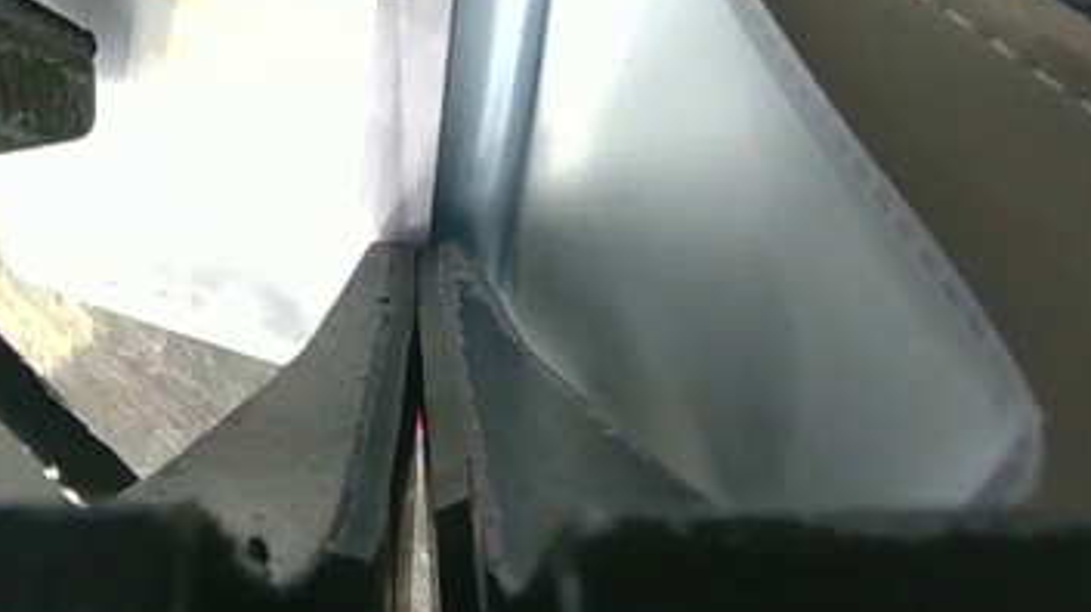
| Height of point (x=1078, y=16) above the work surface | 0.0 cm |
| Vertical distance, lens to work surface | 9.0 cm |
